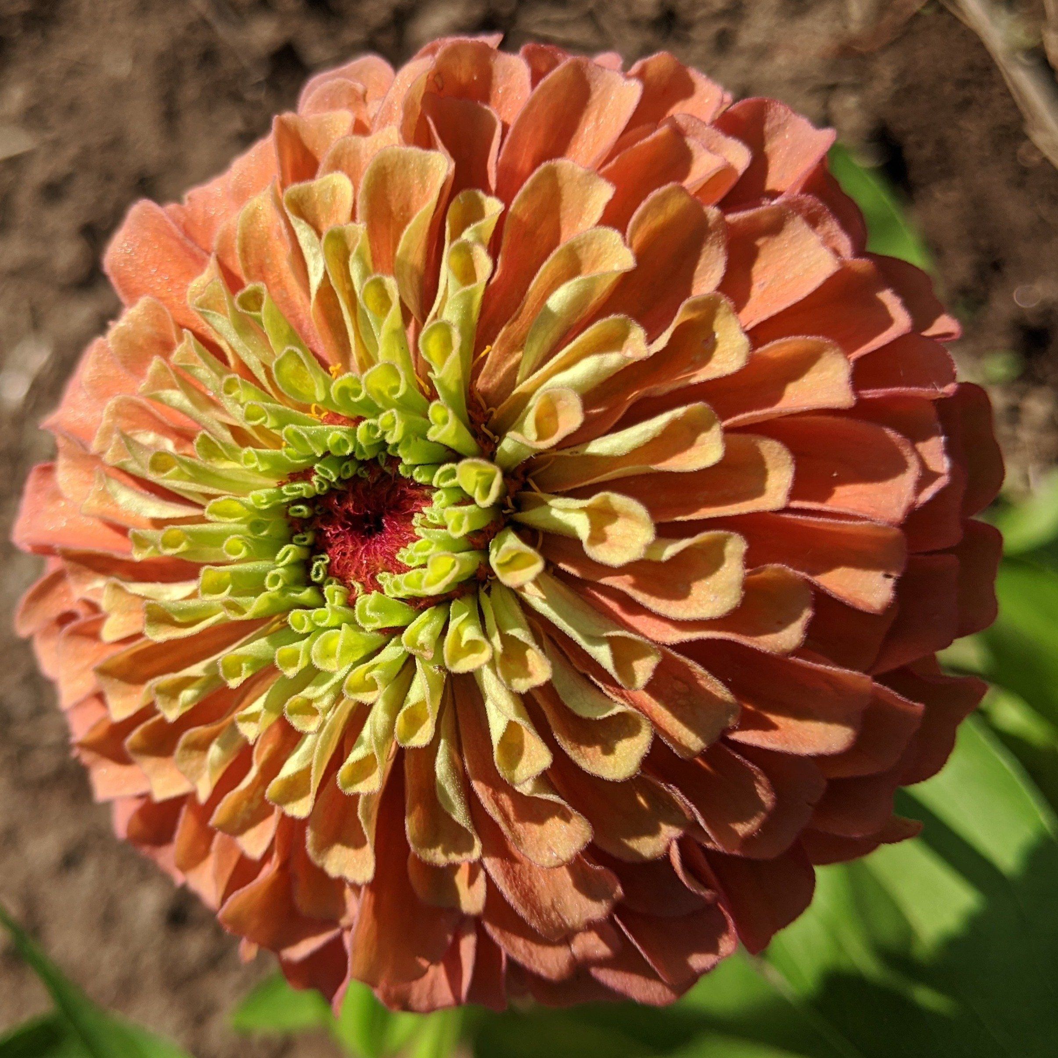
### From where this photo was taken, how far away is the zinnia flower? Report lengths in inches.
Estimated at 4.9 inches.

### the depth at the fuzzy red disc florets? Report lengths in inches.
About 5.1 inches.

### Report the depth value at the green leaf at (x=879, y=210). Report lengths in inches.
I'd say 6.8 inches.

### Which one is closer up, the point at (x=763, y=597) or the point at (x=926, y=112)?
Closer: the point at (x=763, y=597)

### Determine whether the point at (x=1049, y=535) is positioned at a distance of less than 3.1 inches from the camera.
nope

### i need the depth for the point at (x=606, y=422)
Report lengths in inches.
Close to 4.7 inches.

